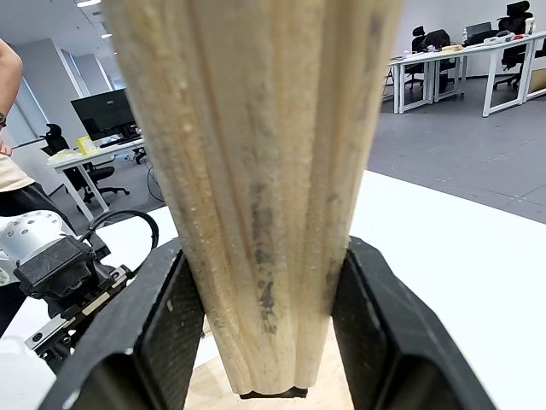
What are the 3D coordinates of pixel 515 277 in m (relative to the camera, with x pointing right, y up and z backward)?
(0.249, -0.056, -0.261)

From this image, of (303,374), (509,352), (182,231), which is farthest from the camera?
(509,352)

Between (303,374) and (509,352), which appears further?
(509,352)

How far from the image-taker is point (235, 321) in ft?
0.266

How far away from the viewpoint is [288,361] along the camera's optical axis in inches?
3.77

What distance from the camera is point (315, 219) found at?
6.1cm

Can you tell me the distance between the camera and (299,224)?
6.1cm

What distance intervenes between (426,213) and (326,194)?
0.397 meters

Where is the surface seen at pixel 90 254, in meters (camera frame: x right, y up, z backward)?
(-0.150, -0.027, -0.218)

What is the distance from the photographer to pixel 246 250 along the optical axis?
0.064m

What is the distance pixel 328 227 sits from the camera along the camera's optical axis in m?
0.062

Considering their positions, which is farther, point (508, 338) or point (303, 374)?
point (508, 338)

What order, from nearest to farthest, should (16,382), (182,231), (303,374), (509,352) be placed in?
(182,231) → (303,374) → (509,352) → (16,382)

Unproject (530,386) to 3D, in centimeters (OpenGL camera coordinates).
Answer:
(18.8, -11.8, -18.1)

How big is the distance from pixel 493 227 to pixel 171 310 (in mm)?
407

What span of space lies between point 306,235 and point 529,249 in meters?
0.358

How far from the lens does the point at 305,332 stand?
8.6 centimetres

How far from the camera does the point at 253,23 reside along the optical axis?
0.138 feet

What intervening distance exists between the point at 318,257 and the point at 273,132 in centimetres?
3.3

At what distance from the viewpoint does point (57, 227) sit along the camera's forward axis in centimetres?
25.3

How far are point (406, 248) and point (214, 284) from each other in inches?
12.92

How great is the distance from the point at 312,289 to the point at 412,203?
0.411 m
